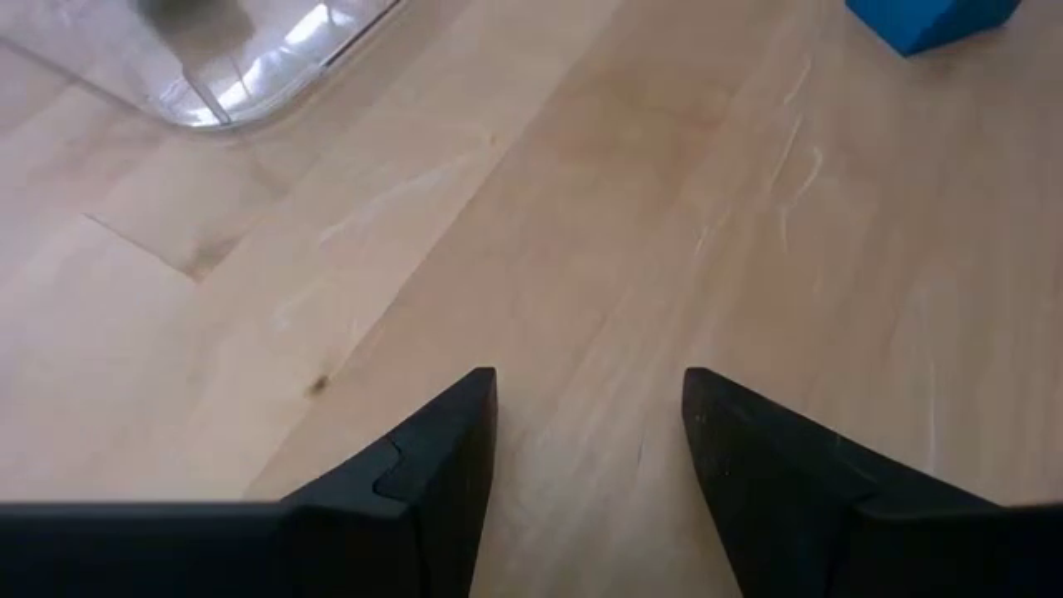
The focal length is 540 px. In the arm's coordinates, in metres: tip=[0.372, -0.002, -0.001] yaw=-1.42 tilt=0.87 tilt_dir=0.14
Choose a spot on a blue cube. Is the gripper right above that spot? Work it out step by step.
Blue cube: at (917, 25)
Where the gripper would land: (583, 408)
Gap right in the image ≈ 0.101 m
Gap up in the image ≈ 0.109 m
Image right, in the arm's axes = (cos(yaw), sin(yaw)) = (cos(-1.42), sin(-1.42)) = (0.150, -0.989)
Image up, in the arm's axes = (-sin(yaw), cos(yaw)) = (0.989, 0.150)
Move = gap right * image right + gap up * image up = 0.101 * (0.150, -0.989) + 0.109 * (0.989, 0.150) = (0.123, -0.084) m
New position = tip + move = (0.372, -0.002) + (0.123, -0.084) = (0.495, -0.086) m
Distance to move = sqrt(0.123^2 + (-0.084)^2) = 0.149 m
Lined up (within 0.02 m)? 0.149 >= 0.02, so no
